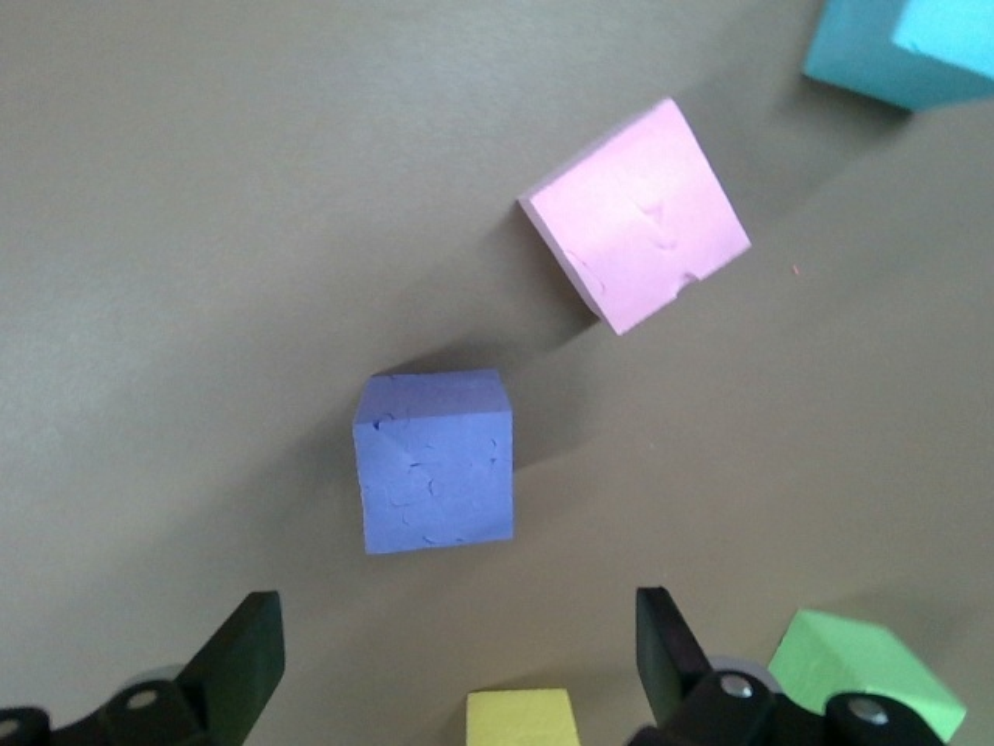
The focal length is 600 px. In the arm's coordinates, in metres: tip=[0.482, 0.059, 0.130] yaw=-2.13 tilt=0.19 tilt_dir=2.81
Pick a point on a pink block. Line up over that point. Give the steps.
Pink block: at (637, 218)
Where the gripper would land: (462, 467)
Error right in the picture ≈ 0.065 m
Error up in the picture ≈ 0.095 m
Picture right, in the arm's axes = (cos(yaw), sin(yaw)) = (cos(-2.13), sin(-2.13)) = (-0.531, -0.848)
Picture up, in the arm's axes = (-sin(yaw), cos(yaw)) = (0.848, -0.531)
Move = error right × picture right + error up × picture up = 0.065 × (-0.531, -0.848) + 0.095 × (0.848, -0.531) = (0.046, -0.106) m
New position = tip + move = (0.482, 0.059) + (0.046, -0.106) = (0.528, -0.047) m
Length of the move = √(0.046² + (-0.106)²) = 0.116 m
Already lined up (within 0.02 m)? 0.116 ≥ 0.02, so no
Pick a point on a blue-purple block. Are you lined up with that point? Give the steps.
Blue-purple block: at (432, 431)
Where the gripper would land: (462, 467)
Error right in the picture ≈ -0.011 m
Error up in the picture ≈ 0.016 m
Picture right, in the arm's axes = (cos(yaw), sin(yaw)) = (cos(-2.13), sin(-2.13)) = (-0.531, -0.848)
Picture up, in the arm's axes = (-sin(yaw), cos(yaw)) = (0.848, -0.531)
Move = error right × picture right + error up × picture up = -0.011 × (-0.531, -0.848) + 0.016 × (0.848, -0.531) = (0.019, 0.001) m
New position = tip + move = (0.482, 0.059) + (0.019, 0.001) = (0.501, 0.060) m
Length of the move = √(0.019² + 0.001²) = 0.019 m
Lined up (within 0.02 m)? 0.019 < 0.02, so yes
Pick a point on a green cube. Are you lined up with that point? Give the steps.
Green cube: at (830, 653)
Where the gripper would land: (462, 467)
Error right in the picture ≈ 0.192 m
Error up in the picture ≈ -0.133 m
Picture right, in the arm's axes = (cos(yaw), sin(yaw)) = (cos(-2.13), sin(-2.13)) = (-0.531, -0.848)
Picture up, in the arm's axes = (-sin(yaw), cos(yaw)) = (0.848, -0.531)
Move = error right × picture right + error up × picture up = 0.192 × (-0.531, -0.848) + (-0.133) × (0.848, -0.531) = (-0.215, -0.092) m
New position = tip + move = (0.482, 0.059) + (-0.215, -0.092) = (0.267, -0.033) m
Length of the move = √((-0.215)² + (-0.092)²) = 0.234 m
Lined up (within 0.02 m)? 0.234 ≥ 0.02, so no
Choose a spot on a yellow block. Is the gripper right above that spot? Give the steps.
Yellow block: at (530, 715)
Where the gripper would land: (462, 467)
Error right in the picture ≈ 0.032 m
Error up in the picture ≈ -0.174 m
Picture right, in the arm's axes = (cos(yaw), sin(yaw)) = (cos(-2.13), sin(-2.13)) = (-0.531, -0.848)
Picture up, in the arm's axes = (-sin(yaw), cos(yaw)) = (0.848, -0.531)
Move = error right × picture right + error up × picture up = 0.032 × (-0.531, -0.848) + (-0.174) × (0.848, -0.531) = (-0.165, 0.065) m
New position = tip + move = (0.482, 0.059) + (-0.165, 0.065) = (0.317, 0.124) m
Length of the move = √((-0.165)² + 0.065²) = 0.177 m
Lined up (within 0.02 m)? 0.177 ≥ 0.02, so no
